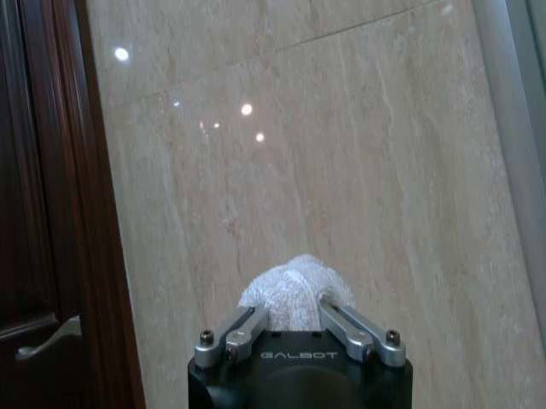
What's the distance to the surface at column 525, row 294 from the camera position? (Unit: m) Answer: 0.330
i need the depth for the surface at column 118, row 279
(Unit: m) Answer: 0.348
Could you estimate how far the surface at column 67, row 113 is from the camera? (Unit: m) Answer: 0.366
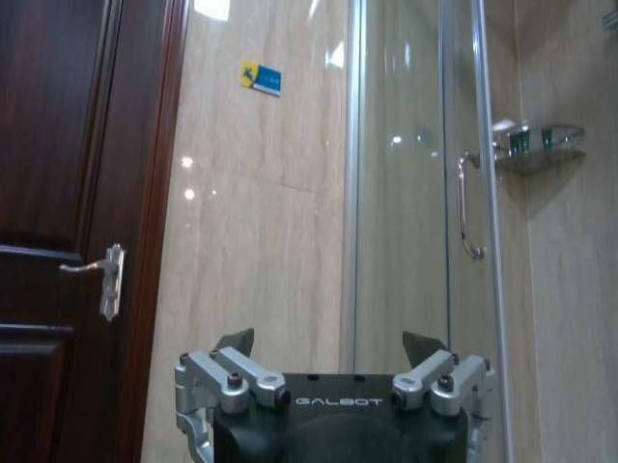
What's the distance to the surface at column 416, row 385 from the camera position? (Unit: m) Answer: 0.125
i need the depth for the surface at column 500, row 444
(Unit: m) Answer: 0.505
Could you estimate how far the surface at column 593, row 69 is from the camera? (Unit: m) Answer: 1.152
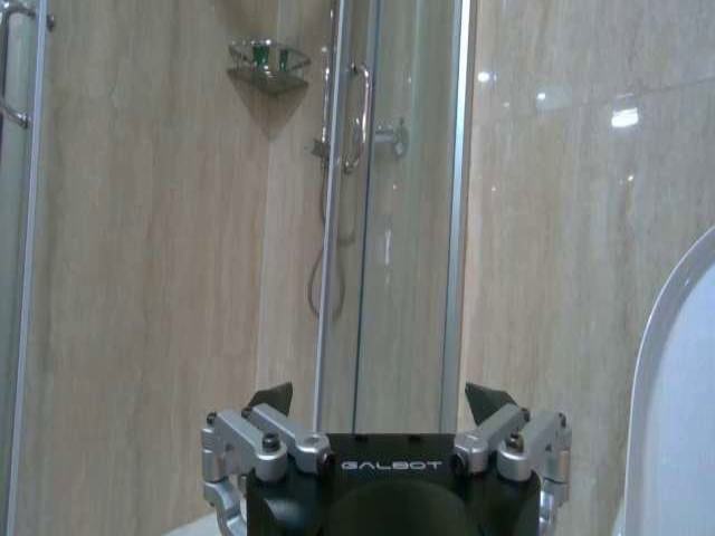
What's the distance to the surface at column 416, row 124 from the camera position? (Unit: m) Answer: 1.076
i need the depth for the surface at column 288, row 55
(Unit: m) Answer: 1.393
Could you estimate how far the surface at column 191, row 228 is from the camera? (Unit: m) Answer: 1.279
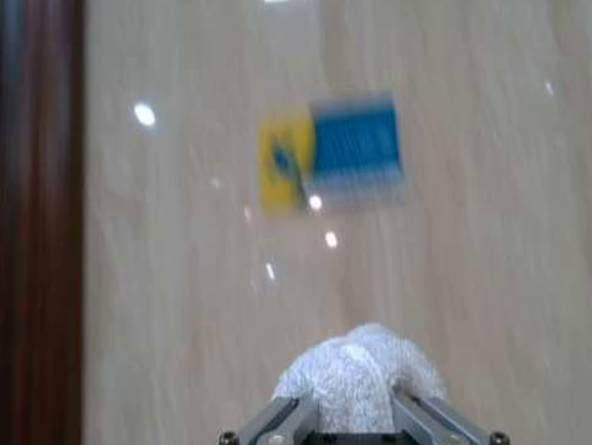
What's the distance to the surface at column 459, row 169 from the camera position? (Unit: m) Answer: 0.327
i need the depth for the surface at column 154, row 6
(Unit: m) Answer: 0.397
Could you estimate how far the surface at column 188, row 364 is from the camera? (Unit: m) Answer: 0.336
